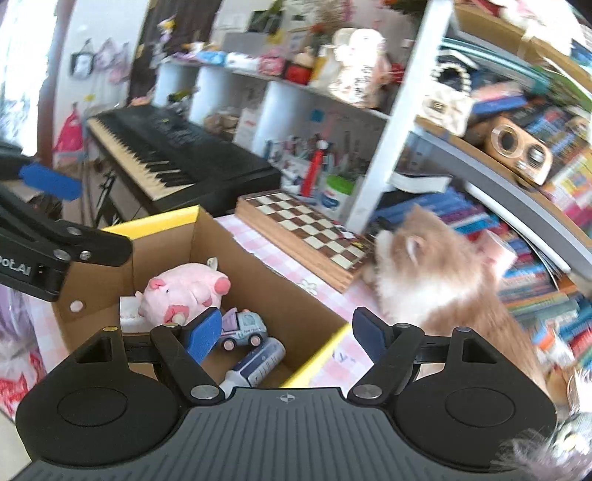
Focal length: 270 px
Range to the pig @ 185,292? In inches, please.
10.3 in

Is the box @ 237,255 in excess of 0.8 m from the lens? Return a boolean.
false

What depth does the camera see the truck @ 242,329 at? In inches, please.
11.2 in

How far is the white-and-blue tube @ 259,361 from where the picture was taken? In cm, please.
27.3 cm

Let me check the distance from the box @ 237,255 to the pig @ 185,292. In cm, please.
7.5 cm

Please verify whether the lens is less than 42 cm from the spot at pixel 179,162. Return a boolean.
false

